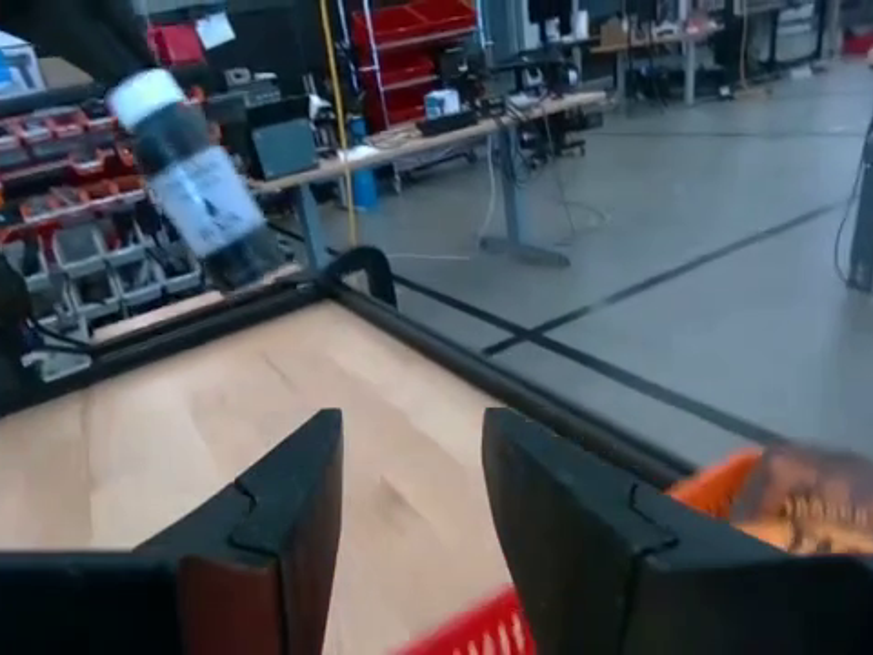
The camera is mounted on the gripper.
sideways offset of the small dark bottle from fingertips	7 cm left
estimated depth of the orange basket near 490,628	22 cm
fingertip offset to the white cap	9 cm left, 6 cm up, 16 cm forward
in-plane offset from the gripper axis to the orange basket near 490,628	4 cm right, 13 cm down
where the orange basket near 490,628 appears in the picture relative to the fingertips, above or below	below
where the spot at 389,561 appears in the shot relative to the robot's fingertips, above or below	below
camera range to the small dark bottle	24 cm
